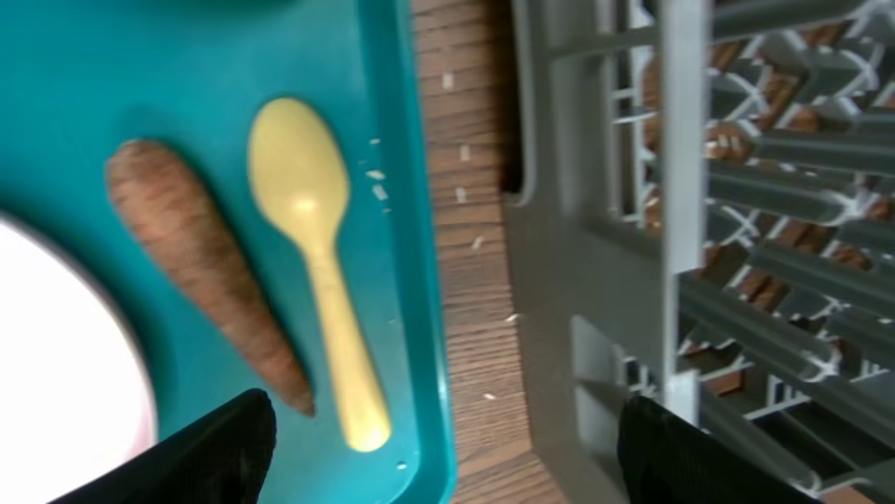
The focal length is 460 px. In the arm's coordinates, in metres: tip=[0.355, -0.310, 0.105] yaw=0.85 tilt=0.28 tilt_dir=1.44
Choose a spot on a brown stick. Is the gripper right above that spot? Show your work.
Brown stick: at (169, 212)
Spot straight below the gripper: (387, 259)
Offset right in the image ≈ -0.073 m
Offset up in the image ≈ 0.029 m
Image right, in the arm's axes = (cos(yaw), sin(yaw)) = (cos(0.85), sin(0.85)) = (0.660, 0.751)
Image up, in the arm's axes = (-sin(yaw), cos(yaw)) = (-0.751, 0.660)
Move = offset right × image right + offset up × image up = -0.073 × (0.660, 0.751) + 0.029 × (-0.751, 0.660) = (-0.070, -0.036) m
Target = tip + move = (0.355, -0.310) + (-0.070, -0.036) = (0.285, -0.346) m
Length of the move = √((-0.070)² + (-0.036)²) = 0.079 m
Lined up (within 0.02 m)? 0.079 ≥ 0.02, so no
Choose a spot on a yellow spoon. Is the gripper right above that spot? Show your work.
Yellow spoon: at (297, 165)
Spot straight below the gripper: (387, 259)
Offset right in the image ≈ -0.033 m
Offset up in the image ≈ 0.041 m
Image right, in the arm's axes = (cos(yaw), sin(yaw)) = (cos(0.85), sin(0.85)) = (0.660, 0.751)
Image up, in the arm's axes = (-sin(yaw), cos(yaw)) = (-0.751, 0.660)
Move = offset right × image right + offset up × image up = -0.033 × (0.660, 0.751) + 0.041 × (-0.751, 0.660) = (-0.053, 0.002) m
Target = tip + move = (0.355, -0.310) + (-0.053, 0.002) = (0.302, -0.308) m
Length of the move = √((-0.053)² + 0.002²) = 0.053 m
Lined up (within 0.02 m)? 0.053 ≥ 0.02, so no
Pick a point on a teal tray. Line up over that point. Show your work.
Teal tray: at (126, 69)
Spot straight below the gripper: (387, 259)
Offset right in the image ≈ -0.087 m
Offset up in the image ≈ 0.074 m
Image right, in the arm's axes = (cos(yaw), sin(yaw)) = (cos(0.85), sin(0.85)) = (0.660, 0.751)
Image up, in the arm's axes = (-sin(yaw), cos(yaw)) = (-0.751, 0.660)
Move = offset right × image right + offset up × image up = -0.087 × (0.660, 0.751) + 0.074 × (-0.751, 0.660) = (-0.113, -0.016) m
Target = tip + move = (0.355, -0.310) + (-0.113, -0.016) = (0.242, -0.326) m
Length of the move = √((-0.113)² + (-0.016)²) = 0.114 m
Lined up to begin with (within 0.02 m)? 0.114 ≥ 0.02, so no
